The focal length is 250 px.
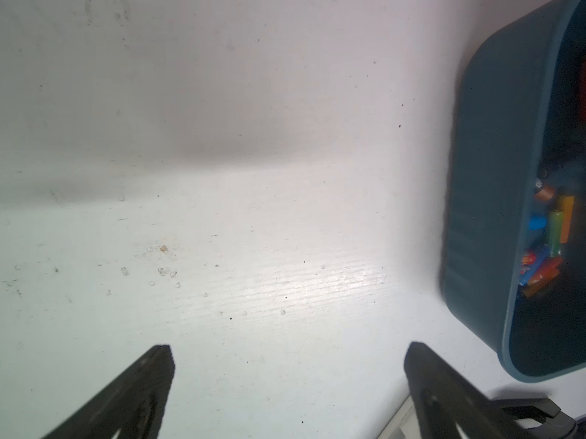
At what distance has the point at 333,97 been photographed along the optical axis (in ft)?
0.533

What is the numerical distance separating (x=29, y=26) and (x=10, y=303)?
0.475 ft

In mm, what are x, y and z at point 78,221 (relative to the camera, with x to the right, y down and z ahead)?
(-127, 1, 145)

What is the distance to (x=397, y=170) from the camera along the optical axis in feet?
0.610

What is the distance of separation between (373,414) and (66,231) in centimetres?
29.0

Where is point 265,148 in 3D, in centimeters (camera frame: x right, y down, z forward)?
(-1.8, -4.3, 16.0)

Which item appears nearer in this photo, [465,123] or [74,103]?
[74,103]

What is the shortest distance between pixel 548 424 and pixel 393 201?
317 mm

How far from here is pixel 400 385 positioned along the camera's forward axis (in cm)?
24.2

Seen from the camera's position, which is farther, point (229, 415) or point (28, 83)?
point (229, 415)

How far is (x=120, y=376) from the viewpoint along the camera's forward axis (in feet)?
0.249

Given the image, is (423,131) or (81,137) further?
(423,131)

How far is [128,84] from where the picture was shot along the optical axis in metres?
0.136

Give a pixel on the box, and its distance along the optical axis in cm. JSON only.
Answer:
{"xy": [490, 171], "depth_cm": 15.9}

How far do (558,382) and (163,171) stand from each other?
1.608 feet

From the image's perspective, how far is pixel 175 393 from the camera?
0.187 m

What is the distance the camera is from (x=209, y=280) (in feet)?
0.566

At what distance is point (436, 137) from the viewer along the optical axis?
0.187 metres
